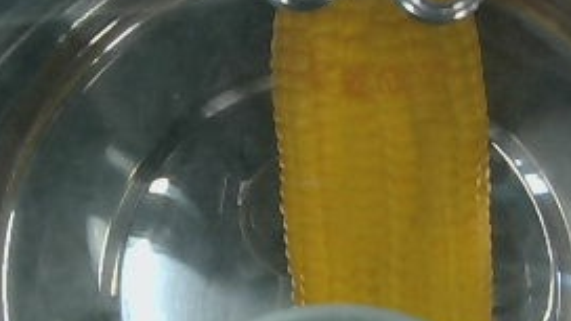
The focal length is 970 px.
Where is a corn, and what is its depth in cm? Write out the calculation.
Position in the image: (376, 89)
Edges: (281, 164), (487, 160)
Size in the image = sqrt((487 - 281)^2 + (164 - 160)^2) = 206 px
True size: about 4.8 cm
Depth = focal length * true size / size in the image = 970 * 4.8 / 206 = 22.6 cm
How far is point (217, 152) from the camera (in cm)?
28.0
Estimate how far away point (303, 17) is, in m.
0.216
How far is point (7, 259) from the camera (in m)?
0.263
